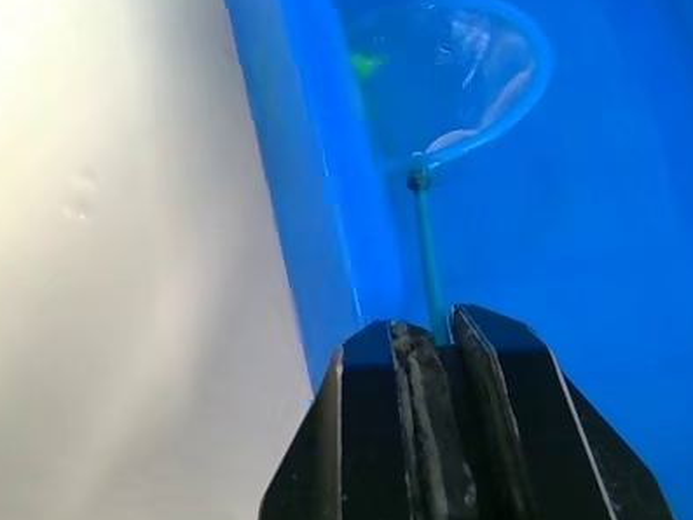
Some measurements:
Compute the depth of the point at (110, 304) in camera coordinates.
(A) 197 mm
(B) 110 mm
(A)

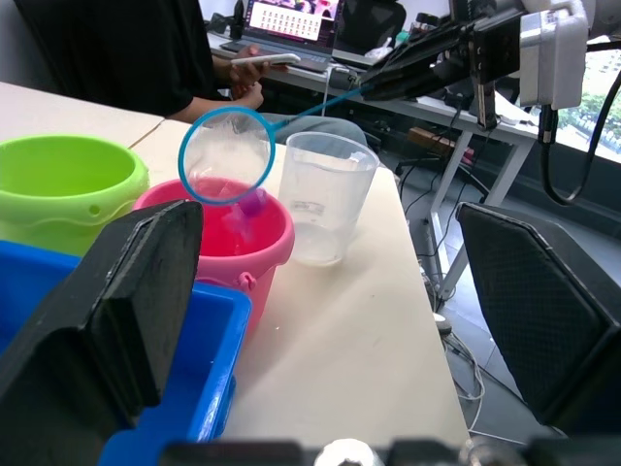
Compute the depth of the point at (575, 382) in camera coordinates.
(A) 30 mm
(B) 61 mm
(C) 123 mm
(B)

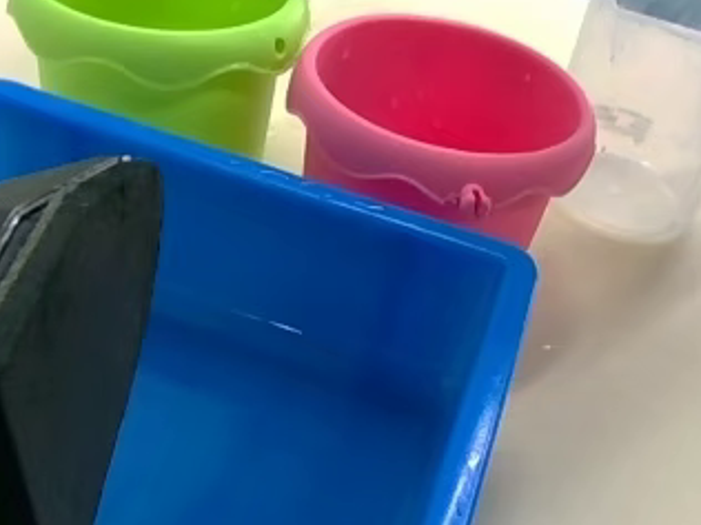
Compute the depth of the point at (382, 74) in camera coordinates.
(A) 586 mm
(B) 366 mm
(B)

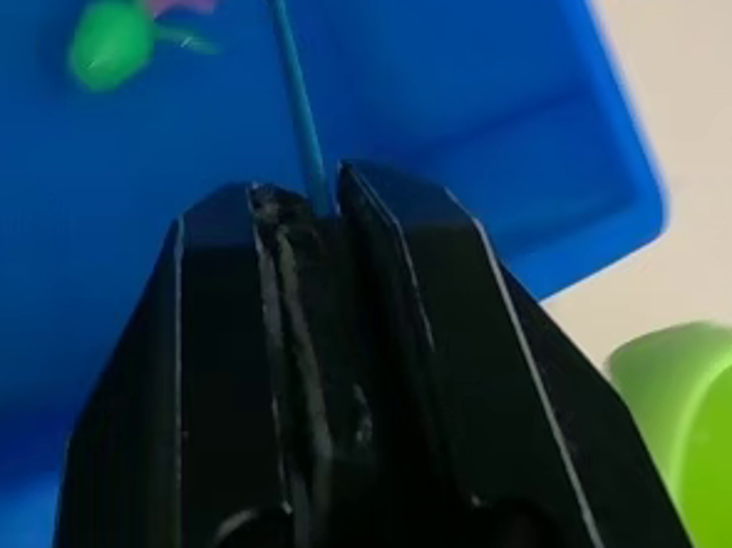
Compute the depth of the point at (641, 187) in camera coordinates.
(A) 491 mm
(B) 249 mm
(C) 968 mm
(B)

